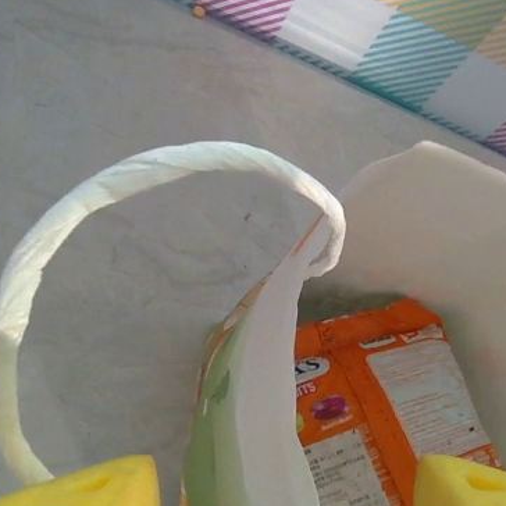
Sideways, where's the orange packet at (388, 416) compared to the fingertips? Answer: right: 5.1 cm
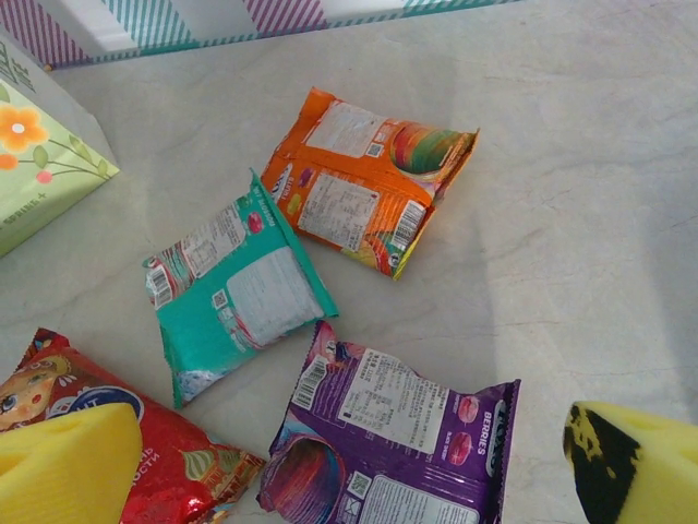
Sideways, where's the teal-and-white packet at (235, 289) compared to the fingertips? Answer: left: 8.3 cm
